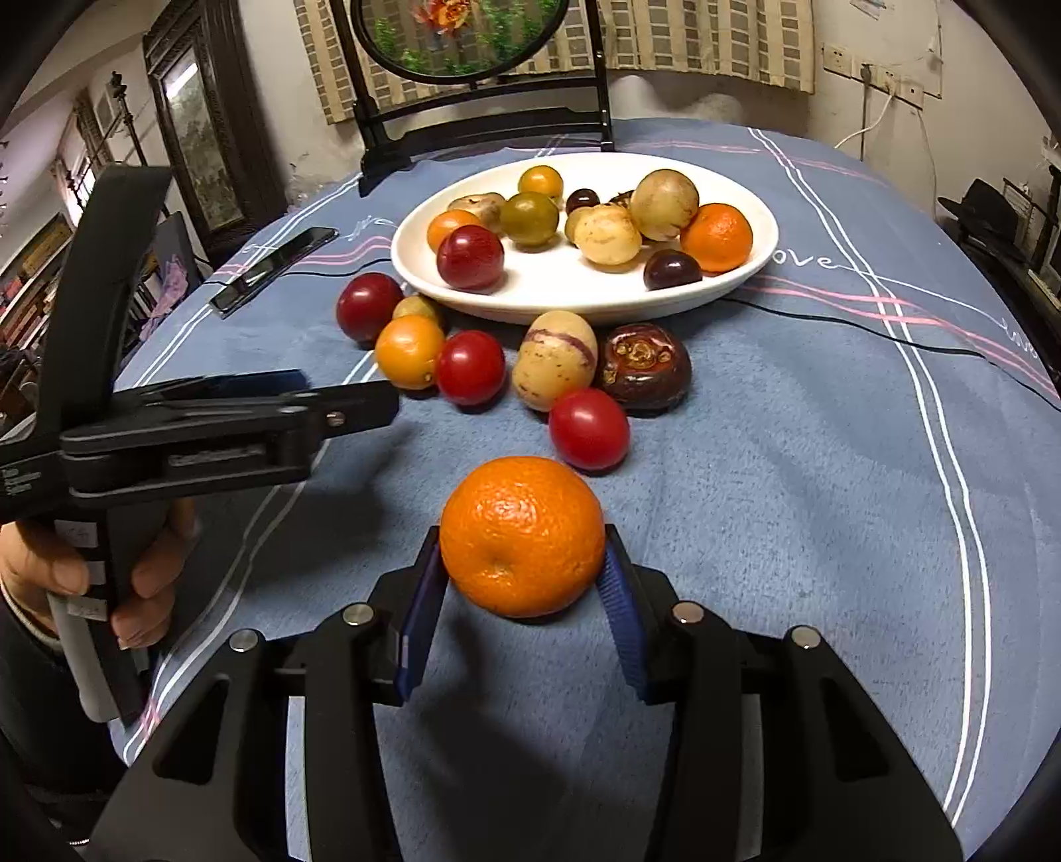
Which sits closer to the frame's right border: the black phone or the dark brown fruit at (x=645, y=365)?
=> The dark brown fruit.
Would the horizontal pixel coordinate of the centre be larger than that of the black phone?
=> Yes.
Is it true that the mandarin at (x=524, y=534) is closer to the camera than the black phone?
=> Yes.
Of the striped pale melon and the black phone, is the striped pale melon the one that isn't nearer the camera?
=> No.
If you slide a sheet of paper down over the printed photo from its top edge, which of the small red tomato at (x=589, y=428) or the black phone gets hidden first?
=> The black phone.
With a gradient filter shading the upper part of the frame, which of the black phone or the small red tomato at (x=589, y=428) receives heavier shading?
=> The black phone.
